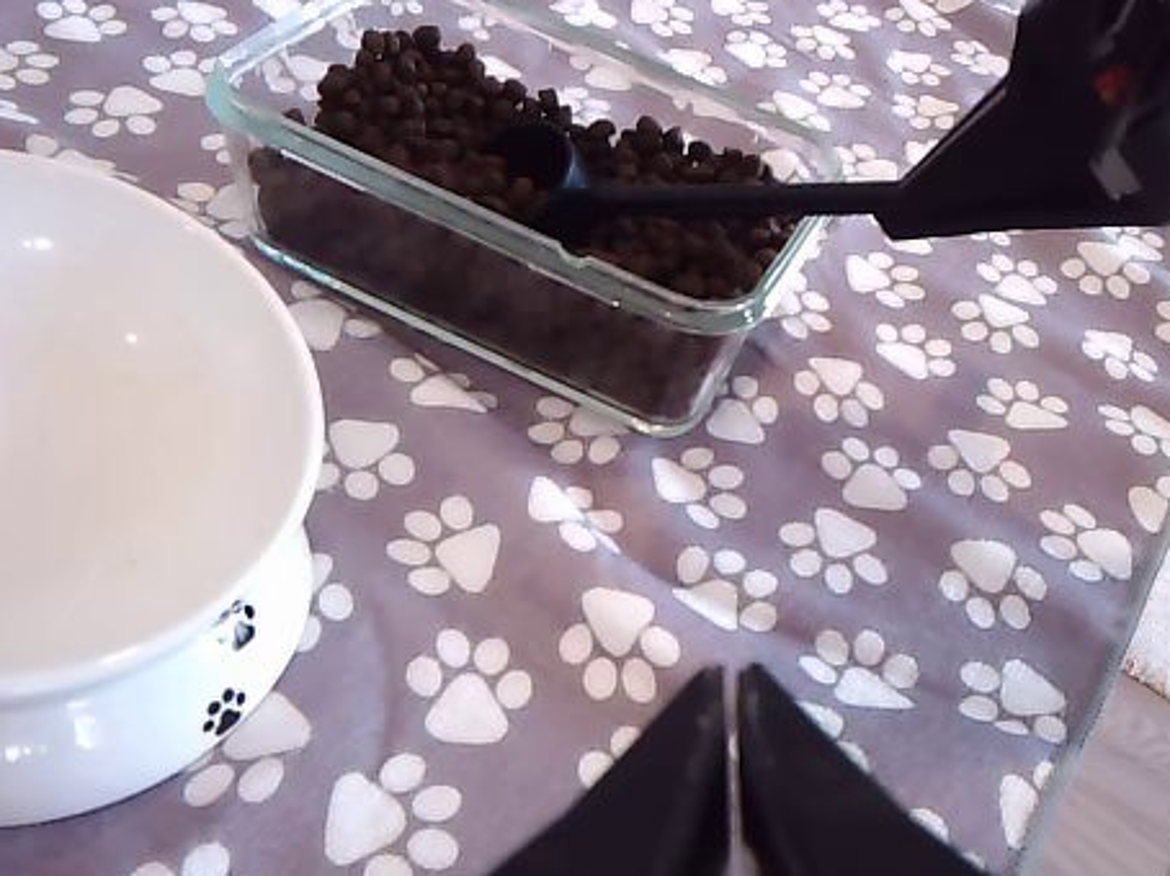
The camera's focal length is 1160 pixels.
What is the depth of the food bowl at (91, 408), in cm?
26.4
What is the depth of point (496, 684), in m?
0.300
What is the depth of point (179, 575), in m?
0.244
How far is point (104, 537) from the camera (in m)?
0.256
